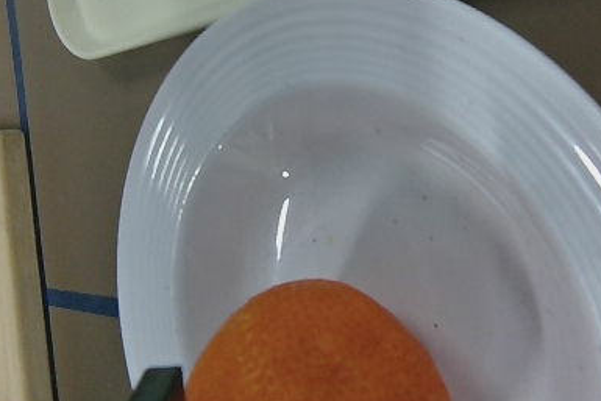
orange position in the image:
column 320, row 383
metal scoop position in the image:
no metal scoop in this image
